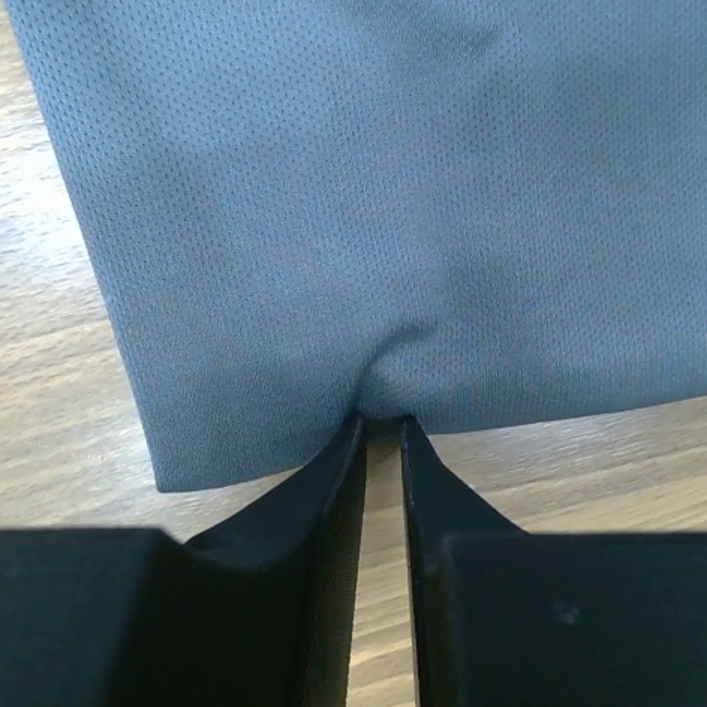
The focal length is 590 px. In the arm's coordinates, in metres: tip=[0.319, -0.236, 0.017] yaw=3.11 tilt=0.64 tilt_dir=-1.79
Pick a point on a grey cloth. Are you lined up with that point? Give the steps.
Grey cloth: pixel (459, 208)
Where the gripper would land if lowered vertically: (380, 431)
Offset right in the picture ≈ 0.017 m
Offset up in the picture ≈ 0.055 m
Picture right, in the arm's axes = (cos(yaw), sin(yaw)) = (cos(3.11), sin(3.11)) = (-1.000, 0.032)
Picture up, in the arm's axes = (-sin(yaw), cos(yaw)) = (-0.032, -1.000)
Move = offset right * picture right + offset up * picture up = 0.017 * (-1.000, 0.032) + 0.055 * (-0.032, -1.000) = (-0.019, -0.054) m
Target = tip + move = (0.319, -0.236) + (-0.019, -0.054) = (0.300, -0.290) m
Length of the move = sqrt((-0.019)^2 + (-0.054)^2) = 0.057 m
Lined up (within 0.02 m)? 0.057 >= 0.02, so no
